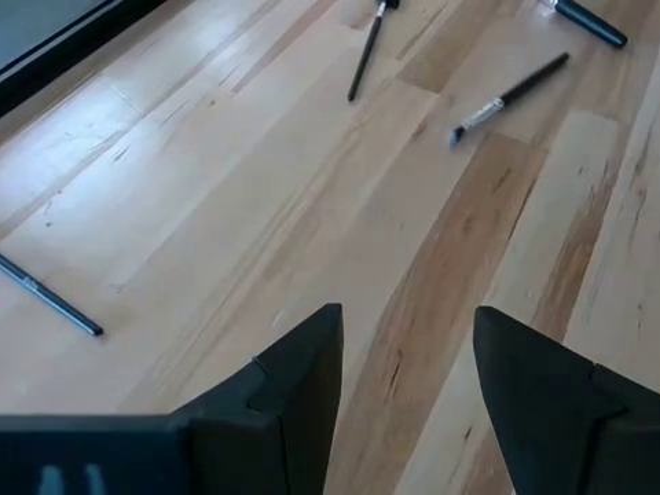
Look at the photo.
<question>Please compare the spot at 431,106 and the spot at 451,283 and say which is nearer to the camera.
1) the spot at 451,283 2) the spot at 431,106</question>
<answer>1)</answer>
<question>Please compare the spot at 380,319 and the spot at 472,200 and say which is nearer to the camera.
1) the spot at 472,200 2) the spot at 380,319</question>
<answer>2)</answer>
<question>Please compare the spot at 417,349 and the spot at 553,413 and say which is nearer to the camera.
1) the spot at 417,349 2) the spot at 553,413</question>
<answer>2)</answer>
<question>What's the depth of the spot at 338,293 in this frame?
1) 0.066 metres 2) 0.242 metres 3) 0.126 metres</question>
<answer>2)</answer>
